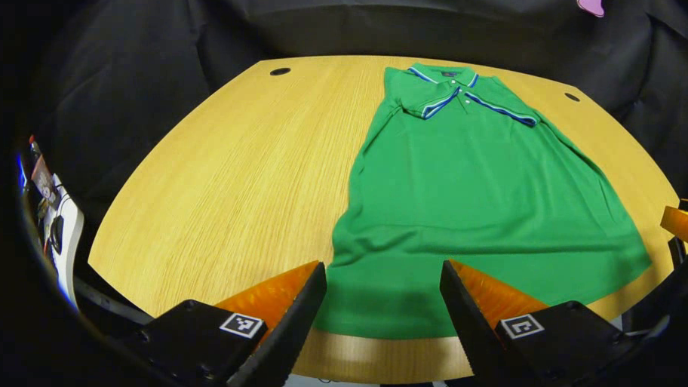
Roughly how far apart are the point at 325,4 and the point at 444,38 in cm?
35.1

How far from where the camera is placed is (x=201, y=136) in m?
0.35

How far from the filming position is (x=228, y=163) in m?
0.29

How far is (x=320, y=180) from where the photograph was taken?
0.26 m

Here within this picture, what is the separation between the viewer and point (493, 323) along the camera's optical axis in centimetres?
7.3

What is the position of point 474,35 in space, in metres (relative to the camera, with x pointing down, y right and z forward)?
(-0.489, 0.337, 0.446)

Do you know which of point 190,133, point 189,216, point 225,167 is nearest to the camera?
point 189,216

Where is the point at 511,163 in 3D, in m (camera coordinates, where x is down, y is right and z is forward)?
(-0.039, 0.207, 0.245)

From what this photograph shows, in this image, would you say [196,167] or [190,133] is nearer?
[196,167]

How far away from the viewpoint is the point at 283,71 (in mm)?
524

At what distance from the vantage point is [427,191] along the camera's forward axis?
0.763 ft

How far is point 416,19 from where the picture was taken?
0.46m

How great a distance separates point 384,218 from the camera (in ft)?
0.70

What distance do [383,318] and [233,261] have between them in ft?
0.46

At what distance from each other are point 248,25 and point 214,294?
0.78 m

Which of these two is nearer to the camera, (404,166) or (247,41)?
(404,166)

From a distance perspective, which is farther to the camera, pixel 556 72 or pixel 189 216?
pixel 556 72

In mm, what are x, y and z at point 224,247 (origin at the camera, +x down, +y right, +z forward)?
(60, -118, 210)

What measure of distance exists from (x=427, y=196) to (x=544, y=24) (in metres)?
0.71

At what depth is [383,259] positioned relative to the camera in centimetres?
18.7

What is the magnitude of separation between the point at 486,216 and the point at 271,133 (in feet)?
0.98

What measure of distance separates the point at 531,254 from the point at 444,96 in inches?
12.87

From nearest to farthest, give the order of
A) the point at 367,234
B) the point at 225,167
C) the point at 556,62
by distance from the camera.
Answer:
the point at 367,234 < the point at 225,167 < the point at 556,62
